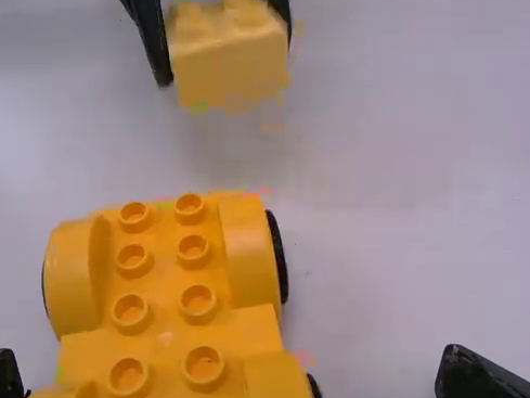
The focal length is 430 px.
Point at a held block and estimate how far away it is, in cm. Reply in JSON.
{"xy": [228, 50], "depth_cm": 11.8}
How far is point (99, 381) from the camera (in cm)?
9.1
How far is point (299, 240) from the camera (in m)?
0.14
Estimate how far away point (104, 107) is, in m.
0.21
